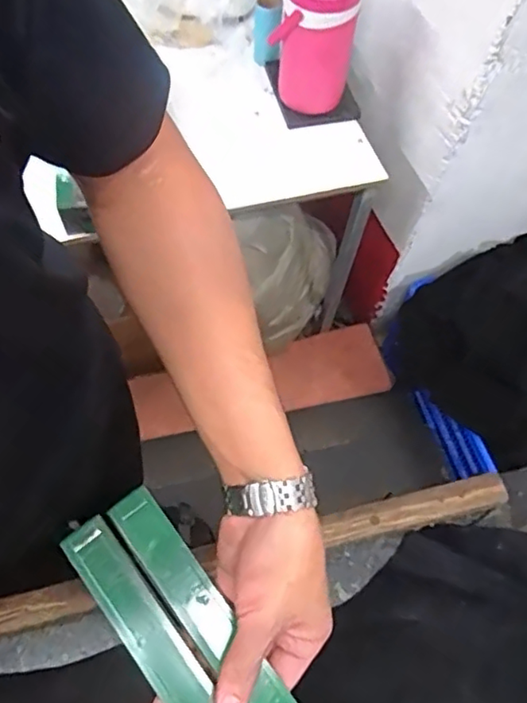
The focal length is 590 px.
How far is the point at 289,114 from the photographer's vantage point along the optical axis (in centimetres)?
120.5

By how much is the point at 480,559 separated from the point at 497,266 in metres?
1.18

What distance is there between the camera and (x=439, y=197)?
4.395 ft

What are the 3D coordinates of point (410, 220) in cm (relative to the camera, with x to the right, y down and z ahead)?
(34.7, -31.1, 141.7)

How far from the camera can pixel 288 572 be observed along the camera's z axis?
0.36 metres

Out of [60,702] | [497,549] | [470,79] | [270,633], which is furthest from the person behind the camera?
[470,79]

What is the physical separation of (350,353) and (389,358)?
0.384ft

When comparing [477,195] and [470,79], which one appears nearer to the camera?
[470,79]

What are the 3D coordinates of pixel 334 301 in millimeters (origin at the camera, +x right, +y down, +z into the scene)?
(191, -138, 1620)

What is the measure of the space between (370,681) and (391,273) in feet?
4.01

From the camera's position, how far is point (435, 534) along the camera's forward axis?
0.55 meters

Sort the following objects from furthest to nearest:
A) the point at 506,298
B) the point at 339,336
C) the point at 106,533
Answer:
the point at 339,336 > the point at 506,298 > the point at 106,533

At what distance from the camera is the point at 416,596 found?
1.686 ft

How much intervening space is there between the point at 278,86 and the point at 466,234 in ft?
1.92

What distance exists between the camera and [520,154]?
1281 millimetres

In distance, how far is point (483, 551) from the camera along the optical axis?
0.55 metres

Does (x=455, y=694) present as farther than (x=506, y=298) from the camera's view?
No

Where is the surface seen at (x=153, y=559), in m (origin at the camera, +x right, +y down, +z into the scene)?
(-0.076, 0.142, 0.408)

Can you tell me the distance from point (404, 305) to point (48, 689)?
1261 mm

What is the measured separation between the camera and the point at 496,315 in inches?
54.47

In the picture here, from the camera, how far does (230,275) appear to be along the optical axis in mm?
379

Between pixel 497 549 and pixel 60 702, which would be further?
pixel 497 549

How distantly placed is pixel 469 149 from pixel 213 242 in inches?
40.36
